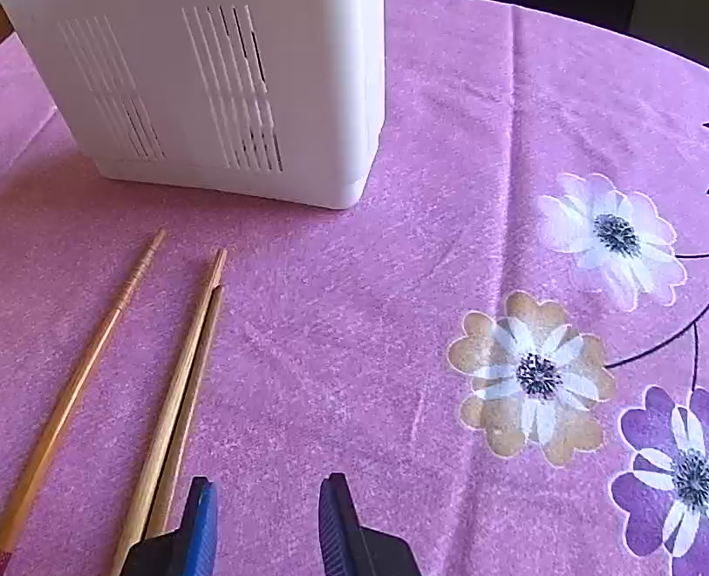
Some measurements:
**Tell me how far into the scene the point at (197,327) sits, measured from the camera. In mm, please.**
Around 187 mm

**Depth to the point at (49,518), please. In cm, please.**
Around 14.8 cm

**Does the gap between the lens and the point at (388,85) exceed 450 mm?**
No

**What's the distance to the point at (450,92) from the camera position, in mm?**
Around 272 mm

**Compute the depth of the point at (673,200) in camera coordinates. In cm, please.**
Around 23.1 cm

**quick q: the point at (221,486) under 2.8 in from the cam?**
No

